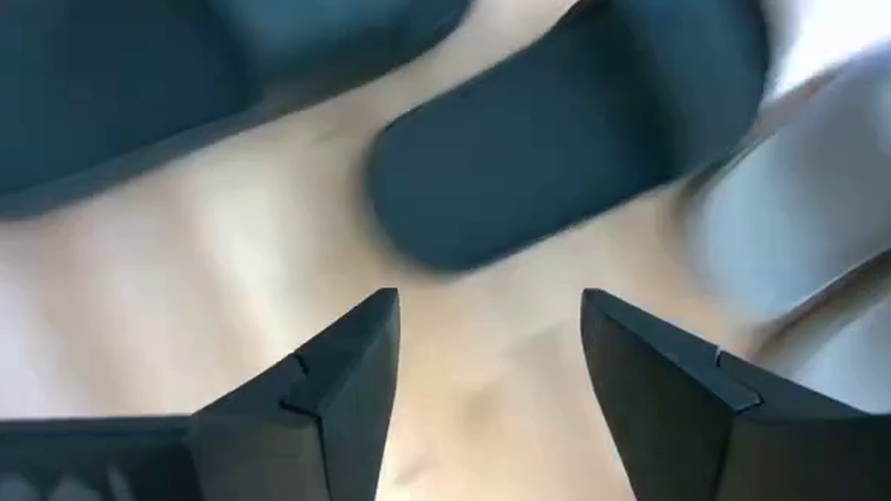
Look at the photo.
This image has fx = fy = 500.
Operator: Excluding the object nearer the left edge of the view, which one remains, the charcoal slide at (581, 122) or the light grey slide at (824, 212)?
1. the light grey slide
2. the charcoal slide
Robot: 1
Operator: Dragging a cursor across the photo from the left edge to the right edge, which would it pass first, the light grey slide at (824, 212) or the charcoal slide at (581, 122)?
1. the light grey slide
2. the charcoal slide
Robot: 2
